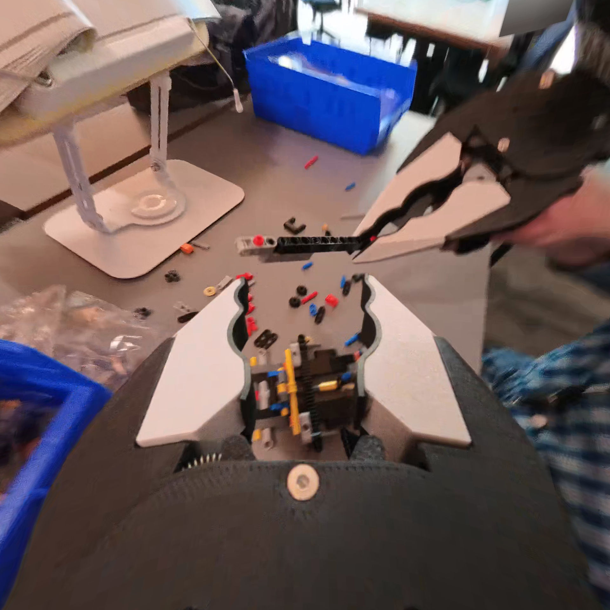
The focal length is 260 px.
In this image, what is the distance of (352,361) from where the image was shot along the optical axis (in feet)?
0.858

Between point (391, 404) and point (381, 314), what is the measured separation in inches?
1.63

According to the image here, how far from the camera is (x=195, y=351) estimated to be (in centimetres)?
8.4

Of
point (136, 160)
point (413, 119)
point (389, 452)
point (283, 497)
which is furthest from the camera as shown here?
point (413, 119)

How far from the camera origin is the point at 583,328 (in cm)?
131.0

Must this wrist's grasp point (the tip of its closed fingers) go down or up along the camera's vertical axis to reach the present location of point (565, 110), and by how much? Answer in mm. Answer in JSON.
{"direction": "up", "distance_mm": 97}

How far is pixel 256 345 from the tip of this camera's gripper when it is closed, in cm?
13.8

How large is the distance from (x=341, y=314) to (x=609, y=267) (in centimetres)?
23.8

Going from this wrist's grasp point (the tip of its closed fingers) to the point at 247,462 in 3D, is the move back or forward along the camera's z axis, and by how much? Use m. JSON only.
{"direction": "back", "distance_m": 0.099}

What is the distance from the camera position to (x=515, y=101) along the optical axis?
0.160 m

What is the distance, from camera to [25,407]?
17.8cm

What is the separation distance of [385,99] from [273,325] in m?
0.572

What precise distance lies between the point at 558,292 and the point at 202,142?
6.178 feet

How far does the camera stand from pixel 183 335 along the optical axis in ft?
0.300

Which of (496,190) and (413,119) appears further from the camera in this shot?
(413,119)

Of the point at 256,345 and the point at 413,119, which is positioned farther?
the point at 413,119

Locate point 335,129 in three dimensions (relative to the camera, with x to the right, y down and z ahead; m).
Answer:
(0.059, -0.339, 0.496)

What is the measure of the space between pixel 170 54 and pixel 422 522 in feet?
1.294

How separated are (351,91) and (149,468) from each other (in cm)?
55.6

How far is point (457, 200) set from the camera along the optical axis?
168 mm

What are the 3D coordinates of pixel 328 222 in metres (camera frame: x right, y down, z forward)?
(0.036, -0.126, 0.390)

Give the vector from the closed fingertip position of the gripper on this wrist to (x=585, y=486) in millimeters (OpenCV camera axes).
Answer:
(206, 149, 36)

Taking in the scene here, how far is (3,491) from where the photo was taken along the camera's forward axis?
160 millimetres

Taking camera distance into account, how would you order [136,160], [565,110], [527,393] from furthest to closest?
[136,160]
[527,393]
[565,110]

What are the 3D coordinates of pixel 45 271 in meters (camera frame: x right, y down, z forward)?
(-0.297, -0.038, 0.293)

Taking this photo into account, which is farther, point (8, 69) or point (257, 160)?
point (257, 160)

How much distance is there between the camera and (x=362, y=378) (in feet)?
0.246
